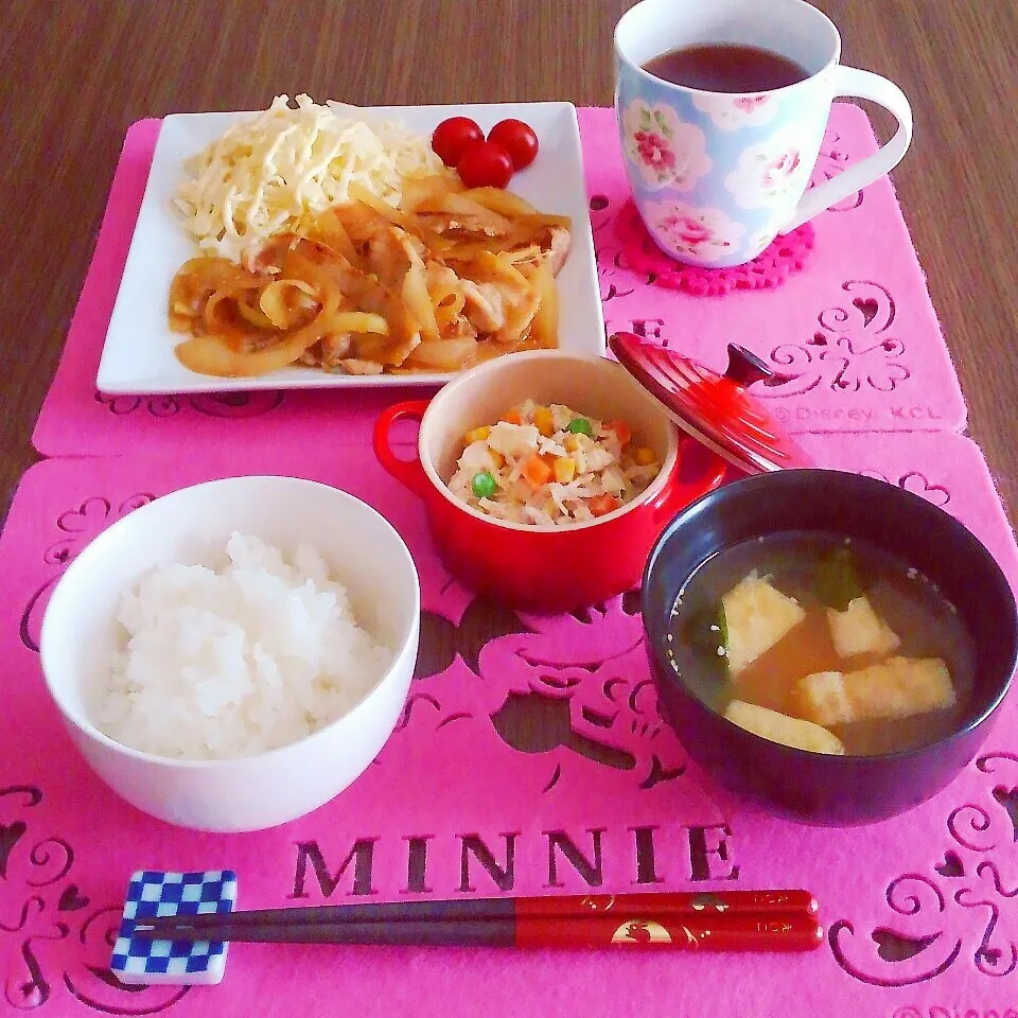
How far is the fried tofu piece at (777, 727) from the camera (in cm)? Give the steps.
Endpoints: (725, 711), (844, 748)
Physical span ≈ 4.1 cm
Apparent span = √((844 − 725)² + (748 − 711)²) = 125 px
Focal length ≈ 1500 px
Distance from the camera = focal length × physical span ÷ apparent span = 1500 × 4.1 ÷ 125 = 49.2 cm
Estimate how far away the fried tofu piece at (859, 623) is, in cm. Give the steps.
Endpoints: (836, 652), (894, 632)
Physical span ≈ 2.2 cm
Apparent span = √((894 − 836)² + (652 − 632)²) = 61 px
Distance from the camera = focal length × physical span ÷ apparent span = 1500 × 2.2 ÷ 61 = 54.1 cm
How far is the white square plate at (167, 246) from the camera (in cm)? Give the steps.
Endpoints: (127, 256), (594, 240)
Physical span ≈ 22.1 cm
Apparent span = √((594 − 127)² + (256 − 240)²) = 467 px
Distance from the camera = focal length × physical span ÷ apparent span = 1500 × 22.1 ÷ 467 = 71.0 cm
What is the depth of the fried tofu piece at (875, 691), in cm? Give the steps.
Endpoints: (799, 708), (951, 677)
Physical span ≈ 5.3 cm
Apparent span = √((951 − 799)² + (708 − 677)²) = 155 px
Distance from the camera = focal length × physical span ÷ apparent span = 1500 × 5.3 ÷ 155 = 51.3 cm
